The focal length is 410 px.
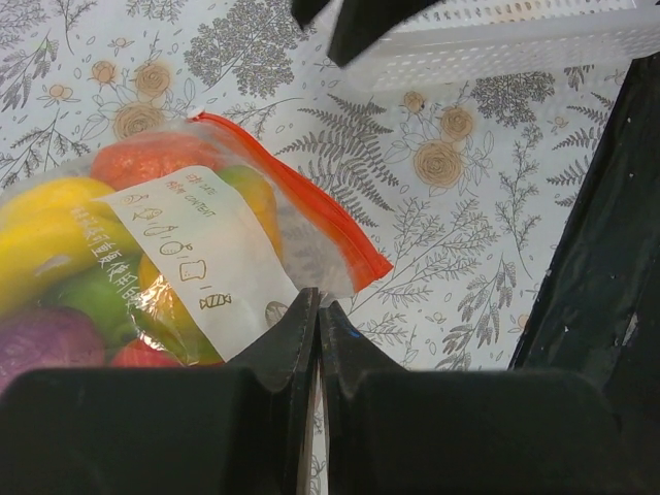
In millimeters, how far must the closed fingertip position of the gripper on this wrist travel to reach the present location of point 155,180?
114

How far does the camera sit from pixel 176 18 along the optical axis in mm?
335

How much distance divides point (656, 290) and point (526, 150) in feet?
0.491

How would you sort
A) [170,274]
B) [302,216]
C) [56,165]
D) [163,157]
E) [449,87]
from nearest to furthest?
[170,274]
[302,216]
[163,157]
[56,165]
[449,87]

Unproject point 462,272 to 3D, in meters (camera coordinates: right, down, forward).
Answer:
(0.107, 0.016, 0.308)

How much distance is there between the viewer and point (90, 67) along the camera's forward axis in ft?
1.053

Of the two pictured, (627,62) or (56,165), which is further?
(627,62)

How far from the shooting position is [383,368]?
7.9 cm

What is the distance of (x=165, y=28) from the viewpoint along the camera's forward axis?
1.089ft

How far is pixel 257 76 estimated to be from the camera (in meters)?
0.329

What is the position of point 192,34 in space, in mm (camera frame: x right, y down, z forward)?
(-108, -180, 333)

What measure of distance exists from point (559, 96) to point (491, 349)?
0.225 meters

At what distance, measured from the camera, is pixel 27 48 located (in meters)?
0.320

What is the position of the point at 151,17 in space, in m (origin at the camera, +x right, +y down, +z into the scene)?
(-0.142, -0.195, 0.333)

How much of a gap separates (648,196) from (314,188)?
0.983 ft

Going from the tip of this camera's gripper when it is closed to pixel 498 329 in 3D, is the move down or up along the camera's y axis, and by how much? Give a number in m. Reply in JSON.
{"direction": "down", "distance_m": 0.040}

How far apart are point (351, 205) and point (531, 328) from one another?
16.6cm

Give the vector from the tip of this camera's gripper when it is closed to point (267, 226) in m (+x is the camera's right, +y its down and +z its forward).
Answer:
(-0.024, -0.030, 0.041)

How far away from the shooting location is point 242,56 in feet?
1.088

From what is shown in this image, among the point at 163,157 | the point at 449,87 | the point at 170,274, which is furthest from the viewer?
the point at 449,87

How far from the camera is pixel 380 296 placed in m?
0.300

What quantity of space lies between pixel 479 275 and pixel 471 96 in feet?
0.500

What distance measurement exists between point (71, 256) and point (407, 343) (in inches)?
8.65

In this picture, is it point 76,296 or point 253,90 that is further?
point 253,90

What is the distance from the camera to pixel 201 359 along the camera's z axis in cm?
14.2

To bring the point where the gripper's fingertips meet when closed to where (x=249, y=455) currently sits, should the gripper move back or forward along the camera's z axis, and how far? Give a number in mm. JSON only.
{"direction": "back", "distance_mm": 112}

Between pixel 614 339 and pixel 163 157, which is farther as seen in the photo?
pixel 614 339
